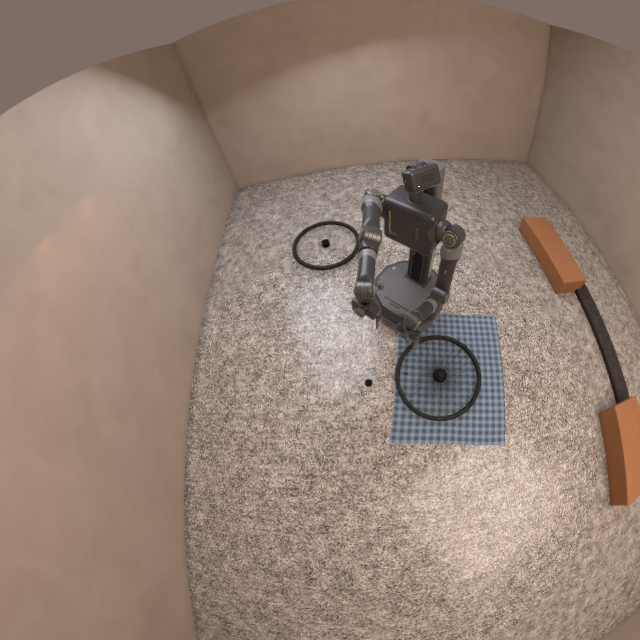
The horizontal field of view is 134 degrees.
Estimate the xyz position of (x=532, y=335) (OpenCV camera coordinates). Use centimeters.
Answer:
(169.5, 12.4, 172.2)

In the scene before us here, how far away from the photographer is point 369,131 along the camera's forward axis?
2.805 m

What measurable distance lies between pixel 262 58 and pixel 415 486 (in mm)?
4062

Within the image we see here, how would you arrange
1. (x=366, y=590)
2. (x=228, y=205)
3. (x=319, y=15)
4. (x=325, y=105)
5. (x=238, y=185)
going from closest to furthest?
(x=366, y=590) < (x=319, y=15) < (x=325, y=105) < (x=228, y=205) < (x=238, y=185)

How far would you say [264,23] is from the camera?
61.21 inches

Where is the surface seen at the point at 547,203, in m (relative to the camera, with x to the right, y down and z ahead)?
(2.887, -1.479, 2.397)

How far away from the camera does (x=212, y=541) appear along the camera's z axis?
4.591 feet

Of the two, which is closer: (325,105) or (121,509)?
(121,509)

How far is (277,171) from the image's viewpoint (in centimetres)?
328.5

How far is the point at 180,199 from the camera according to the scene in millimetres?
2107

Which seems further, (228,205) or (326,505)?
(228,205)

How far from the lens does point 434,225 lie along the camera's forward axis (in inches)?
44.41

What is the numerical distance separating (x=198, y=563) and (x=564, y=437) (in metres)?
2.830

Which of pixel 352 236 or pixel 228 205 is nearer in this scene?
pixel 352 236

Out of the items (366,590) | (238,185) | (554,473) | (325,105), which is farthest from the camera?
(238,185)

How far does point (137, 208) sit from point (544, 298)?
3.364 meters

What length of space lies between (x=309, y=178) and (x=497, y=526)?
4.038 meters

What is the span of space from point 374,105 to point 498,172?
1.899 meters

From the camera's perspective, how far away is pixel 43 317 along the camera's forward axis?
0.821 meters

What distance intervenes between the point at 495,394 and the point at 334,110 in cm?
331.2

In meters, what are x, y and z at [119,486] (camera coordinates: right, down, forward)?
(-1.150, 0.955, 1.063)

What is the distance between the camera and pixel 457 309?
1972 mm

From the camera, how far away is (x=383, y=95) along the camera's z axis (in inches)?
93.18
